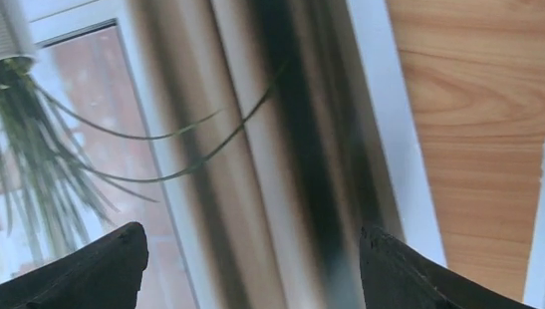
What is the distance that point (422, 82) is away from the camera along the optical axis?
0.709 ft

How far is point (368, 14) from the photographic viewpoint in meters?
0.214

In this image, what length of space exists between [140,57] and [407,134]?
0.141 meters

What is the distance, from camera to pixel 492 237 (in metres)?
0.217

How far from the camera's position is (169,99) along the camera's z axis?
0.732 feet

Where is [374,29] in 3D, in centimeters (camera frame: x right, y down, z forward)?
(5.0, -6.1, 21.4)

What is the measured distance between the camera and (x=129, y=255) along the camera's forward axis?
5.10 inches

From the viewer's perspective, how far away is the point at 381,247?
0.380 ft

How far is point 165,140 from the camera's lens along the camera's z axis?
224 mm

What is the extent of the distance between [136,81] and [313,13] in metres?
0.097

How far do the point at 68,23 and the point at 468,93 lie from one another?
208 millimetres

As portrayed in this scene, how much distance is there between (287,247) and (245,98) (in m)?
0.080

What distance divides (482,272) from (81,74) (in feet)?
0.767

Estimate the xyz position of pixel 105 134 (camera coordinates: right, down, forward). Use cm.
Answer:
(-8.9, -1.1, 22.6)

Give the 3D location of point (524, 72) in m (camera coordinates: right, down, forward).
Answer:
(0.123, -0.040, 0.213)

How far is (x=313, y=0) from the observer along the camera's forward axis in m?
0.216

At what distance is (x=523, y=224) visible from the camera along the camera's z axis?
215 millimetres
